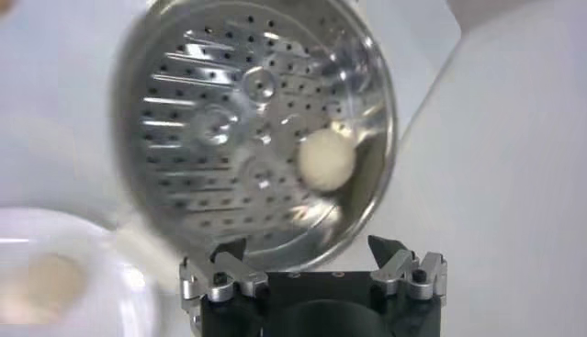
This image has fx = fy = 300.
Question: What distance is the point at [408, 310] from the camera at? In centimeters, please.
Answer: 13.9 cm.

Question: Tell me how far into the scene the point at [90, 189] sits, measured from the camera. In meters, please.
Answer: 0.403 m.

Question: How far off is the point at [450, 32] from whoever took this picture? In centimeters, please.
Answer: 71.4 cm.

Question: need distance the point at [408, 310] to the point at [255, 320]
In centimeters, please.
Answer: 7.1 cm.

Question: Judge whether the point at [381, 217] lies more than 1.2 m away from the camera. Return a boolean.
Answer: False

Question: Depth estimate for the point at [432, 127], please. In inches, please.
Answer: 24.7 in.

